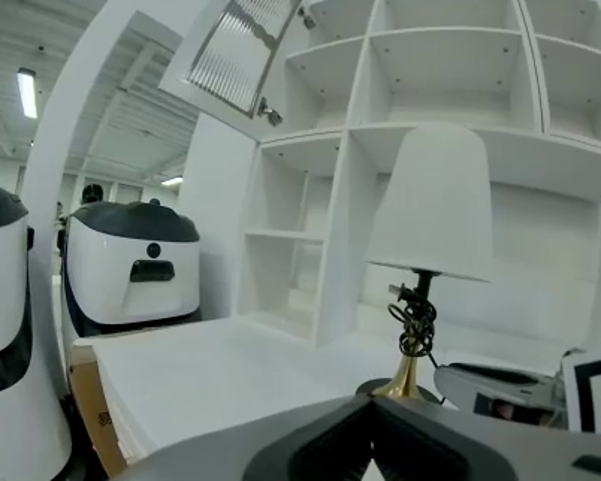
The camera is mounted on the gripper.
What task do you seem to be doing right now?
Possibly reaching toward a table lamp
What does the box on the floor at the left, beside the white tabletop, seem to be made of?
Cardboard
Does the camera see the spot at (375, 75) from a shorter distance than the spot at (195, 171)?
Yep
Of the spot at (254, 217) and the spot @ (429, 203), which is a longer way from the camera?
spot at (254, 217)
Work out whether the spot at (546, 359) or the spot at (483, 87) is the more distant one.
spot at (483, 87)
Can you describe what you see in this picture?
A table lamp with its cord bundled around the stem stands on a white surface in front of white shelving, with white and black robot-like machines off to the left and a gripper at the bottom edge.
